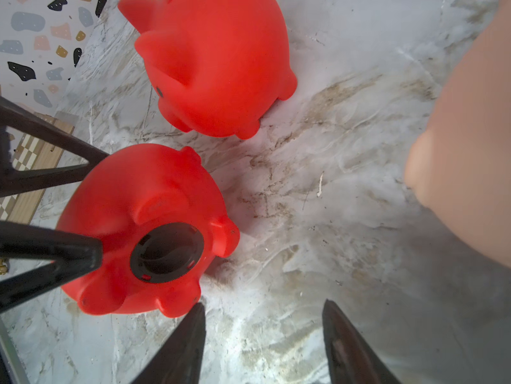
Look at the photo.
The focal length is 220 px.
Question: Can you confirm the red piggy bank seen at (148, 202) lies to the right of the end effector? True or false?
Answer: False

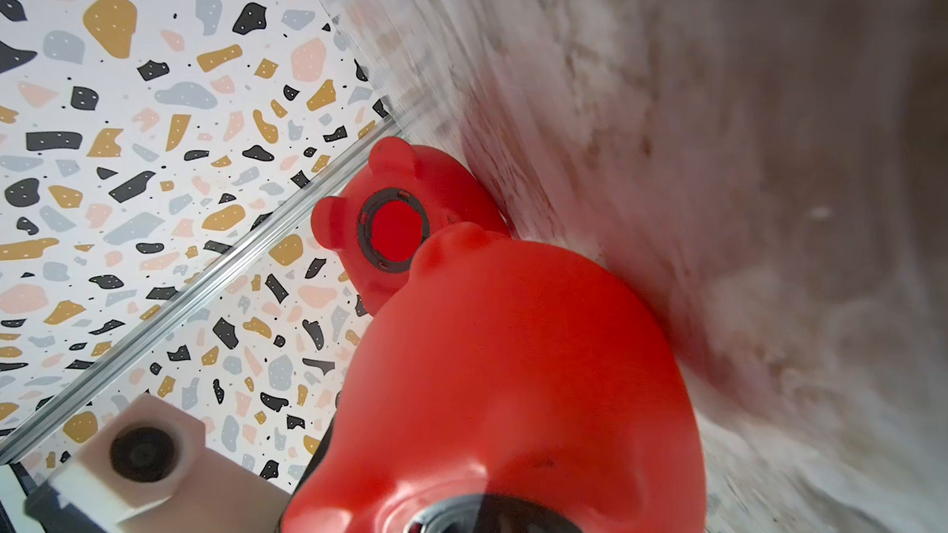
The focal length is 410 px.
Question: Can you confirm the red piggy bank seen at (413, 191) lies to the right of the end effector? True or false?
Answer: False

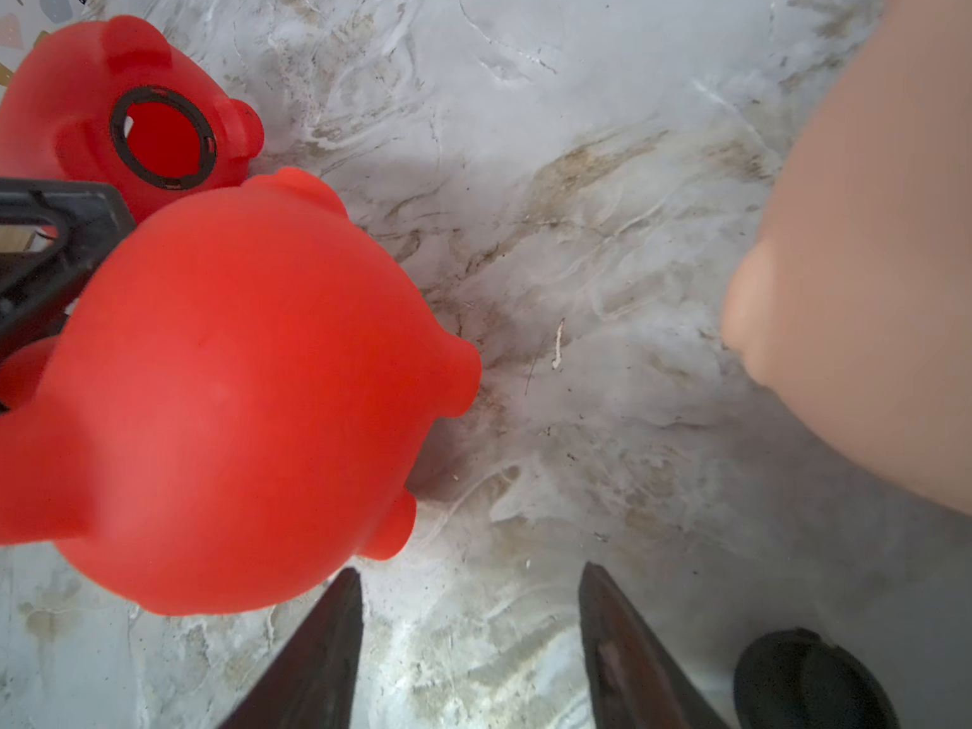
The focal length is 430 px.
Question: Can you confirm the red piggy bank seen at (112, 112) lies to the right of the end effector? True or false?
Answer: False

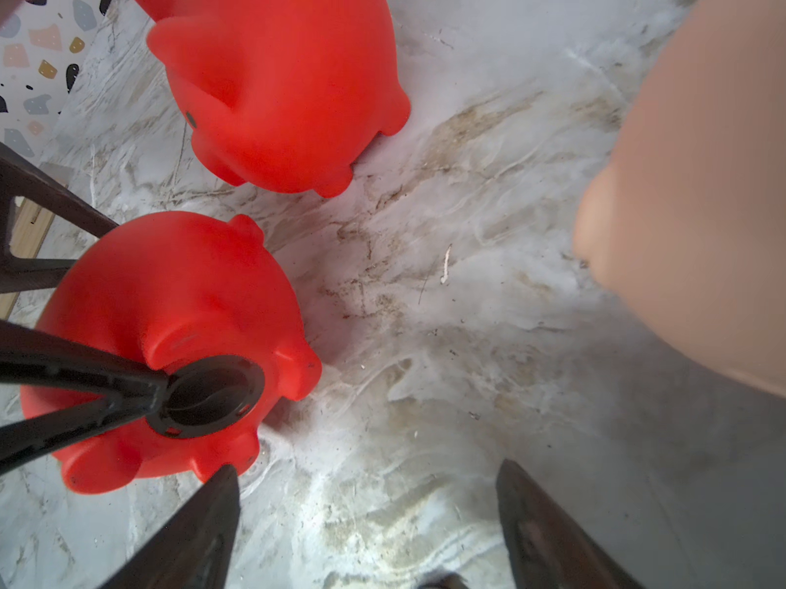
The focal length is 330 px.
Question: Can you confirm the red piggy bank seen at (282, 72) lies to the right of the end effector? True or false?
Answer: False

